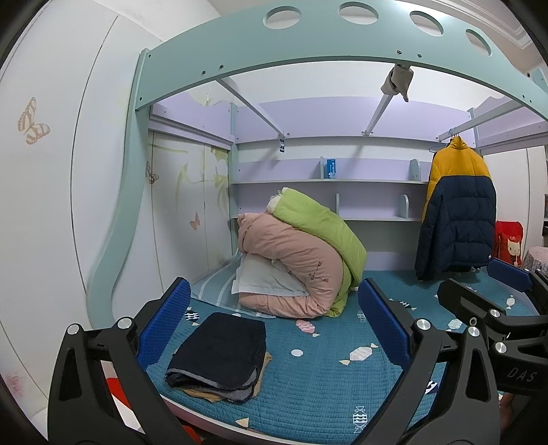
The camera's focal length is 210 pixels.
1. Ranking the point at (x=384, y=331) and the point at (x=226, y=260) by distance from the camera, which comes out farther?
the point at (x=226, y=260)
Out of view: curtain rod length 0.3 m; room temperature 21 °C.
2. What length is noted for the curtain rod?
0.3 m
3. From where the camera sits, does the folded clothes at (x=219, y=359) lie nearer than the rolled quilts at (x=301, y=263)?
yes
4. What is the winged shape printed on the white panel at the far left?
a butterfly
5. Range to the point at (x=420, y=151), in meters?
around 1.139 meters
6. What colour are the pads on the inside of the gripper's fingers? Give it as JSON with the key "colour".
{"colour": "blue"}
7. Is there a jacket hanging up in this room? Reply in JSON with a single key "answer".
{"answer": "yes"}
